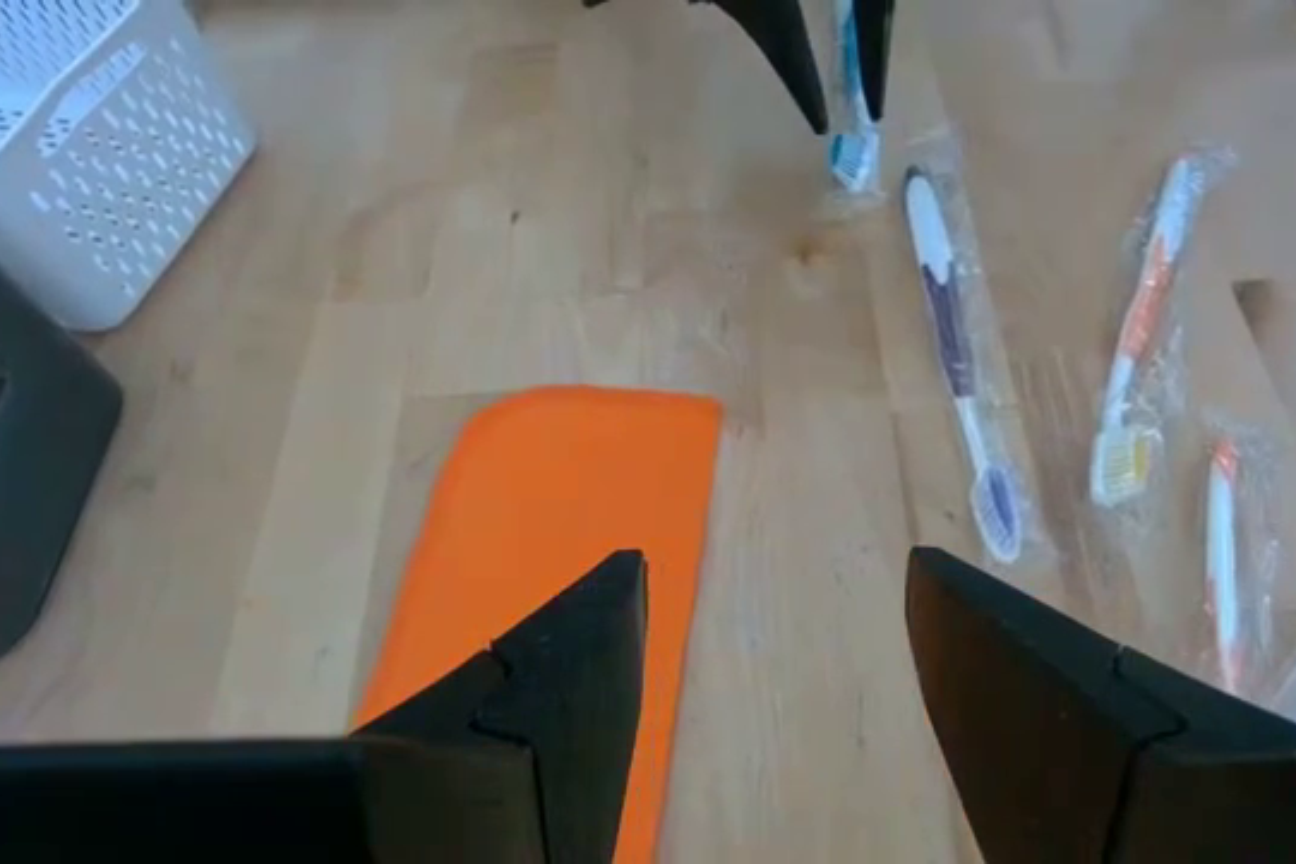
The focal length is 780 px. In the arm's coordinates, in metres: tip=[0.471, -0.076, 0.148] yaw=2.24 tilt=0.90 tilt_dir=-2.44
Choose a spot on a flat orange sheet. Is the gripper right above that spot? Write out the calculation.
Flat orange sheet: at (555, 541)
Where the gripper would land: (756, 758)
Gap right in the image ≈ -0.066 m
Gap up in the image ≈ 0.071 m
Image right, in the arm's axes = (cos(yaw), sin(yaw)) = (cos(2.24), sin(2.24)) = (-0.620, 0.784)
Image up, in the arm's axes = (-sin(yaw), cos(yaw)) = (-0.784, -0.620)
Move = gap right * image right + gap up * image up = -0.066 * (-0.620, 0.784) + 0.071 * (-0.784, -0.620) = (-0.015, -0.096) m
New position = tip + move = (0.471, -0.076) + (-0.015, -0.096) = (0.456, -0.172) m
Distance to move = sqrt((-0.015)^2 + (-0.096)^2) = 0.097 m
Lined up (within 0.02 m)? 0.097 >= 0.02, so no
